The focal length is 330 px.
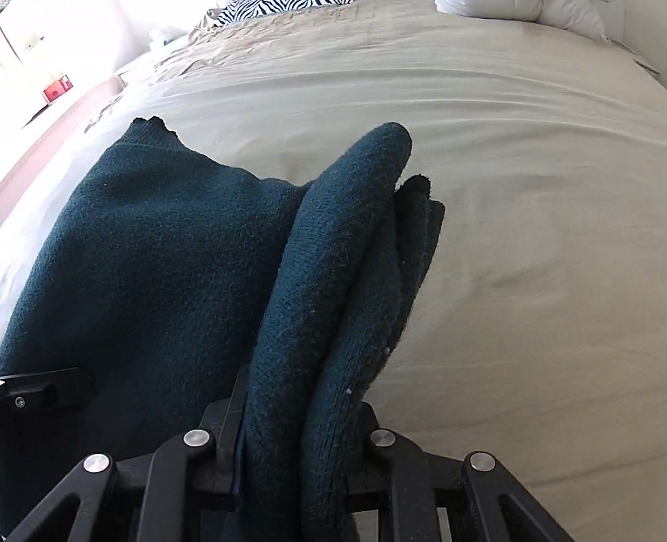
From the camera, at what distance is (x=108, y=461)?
56mm

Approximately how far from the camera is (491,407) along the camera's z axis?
217 millimetres

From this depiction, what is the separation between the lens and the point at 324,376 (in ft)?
0.267

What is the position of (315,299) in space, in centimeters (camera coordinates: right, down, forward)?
(-0.5, 0.7, 8.5)

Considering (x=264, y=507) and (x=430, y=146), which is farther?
(x=430, y=146)

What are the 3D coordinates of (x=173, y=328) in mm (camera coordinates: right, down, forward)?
(-67, 24, 128)

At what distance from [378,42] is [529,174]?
57.1 centimetres

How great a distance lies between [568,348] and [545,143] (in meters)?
0.307

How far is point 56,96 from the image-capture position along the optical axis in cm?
180.5

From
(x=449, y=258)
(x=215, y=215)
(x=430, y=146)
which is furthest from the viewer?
(x=430, y=146)

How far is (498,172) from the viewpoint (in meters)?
0.360

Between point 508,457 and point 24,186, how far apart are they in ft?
6.966

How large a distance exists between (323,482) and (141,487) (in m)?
0.043

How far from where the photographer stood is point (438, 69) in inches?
21.05

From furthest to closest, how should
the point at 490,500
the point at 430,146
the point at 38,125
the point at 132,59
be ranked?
the point at 132,59 > the point at 38,125 > the point at 430,146 > the point at 490,500

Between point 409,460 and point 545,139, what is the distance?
493 millimetres

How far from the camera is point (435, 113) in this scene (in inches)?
17.78

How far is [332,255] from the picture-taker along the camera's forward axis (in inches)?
3.48

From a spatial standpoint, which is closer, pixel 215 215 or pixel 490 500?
pixel 490 500

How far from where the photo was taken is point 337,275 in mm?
87

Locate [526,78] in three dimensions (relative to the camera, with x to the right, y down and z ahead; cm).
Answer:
(38.5, -37.0, 48.7)

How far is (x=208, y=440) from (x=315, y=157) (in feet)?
1.289

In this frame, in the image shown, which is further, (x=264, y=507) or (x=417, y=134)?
(x=417, y=134)
